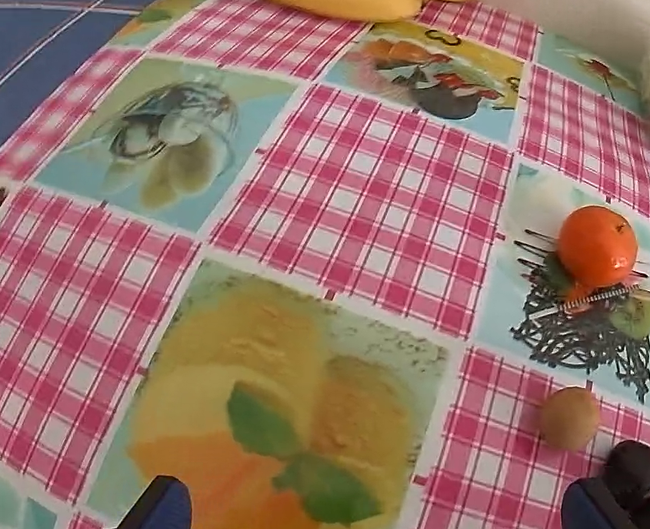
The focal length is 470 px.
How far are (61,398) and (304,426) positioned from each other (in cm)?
10.4

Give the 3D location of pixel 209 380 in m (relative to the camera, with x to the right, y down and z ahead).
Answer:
(-0.046, 0.044, 0.178)

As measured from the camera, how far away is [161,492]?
3.69 inches

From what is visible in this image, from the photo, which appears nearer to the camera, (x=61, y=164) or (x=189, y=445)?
(x=189, y=445)

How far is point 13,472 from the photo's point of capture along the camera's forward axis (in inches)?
5.96

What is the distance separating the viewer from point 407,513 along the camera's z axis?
15.5cm

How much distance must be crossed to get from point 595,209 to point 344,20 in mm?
232

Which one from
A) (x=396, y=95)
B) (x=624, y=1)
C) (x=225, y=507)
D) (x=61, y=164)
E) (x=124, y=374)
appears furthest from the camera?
(x=624, y=1)

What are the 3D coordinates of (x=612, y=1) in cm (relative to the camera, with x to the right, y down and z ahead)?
(23.6, -24.6, 31.2)

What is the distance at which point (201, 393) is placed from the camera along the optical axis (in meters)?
0.176

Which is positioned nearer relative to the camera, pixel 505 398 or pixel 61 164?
pixel 505 398

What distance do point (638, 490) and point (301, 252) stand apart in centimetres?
17.7

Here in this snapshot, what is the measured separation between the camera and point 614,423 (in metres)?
0.175

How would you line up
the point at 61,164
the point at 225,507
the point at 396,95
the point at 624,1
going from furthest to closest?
the point at 624,1 > the point at 396,95 > the point at 61,164 > the point at 225,507

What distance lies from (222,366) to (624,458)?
16.9 centimetres

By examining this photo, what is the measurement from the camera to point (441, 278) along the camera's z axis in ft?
0.683

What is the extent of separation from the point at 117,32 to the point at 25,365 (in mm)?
260

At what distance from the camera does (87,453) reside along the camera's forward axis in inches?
6.27

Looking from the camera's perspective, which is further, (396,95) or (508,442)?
(396,95)

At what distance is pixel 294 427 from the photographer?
17.1cm

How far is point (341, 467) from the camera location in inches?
6.42

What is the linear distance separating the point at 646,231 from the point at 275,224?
0.212 m

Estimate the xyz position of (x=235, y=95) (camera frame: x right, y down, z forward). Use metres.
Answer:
(-0.054, -0.100, 0.263)
